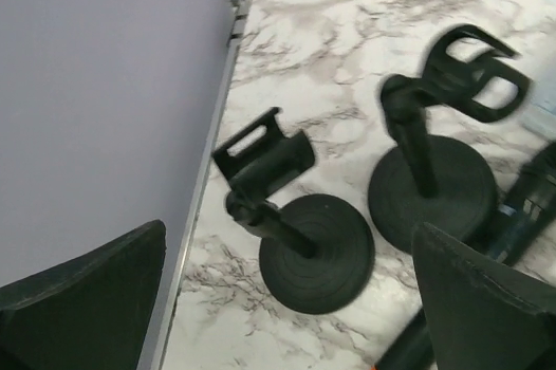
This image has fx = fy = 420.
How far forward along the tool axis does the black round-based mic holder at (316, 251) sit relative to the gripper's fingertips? 11 cm
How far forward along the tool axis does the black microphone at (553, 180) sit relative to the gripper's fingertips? 11 cm
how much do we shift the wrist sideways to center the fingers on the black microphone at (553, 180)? 19 cm right
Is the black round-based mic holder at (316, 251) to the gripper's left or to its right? right
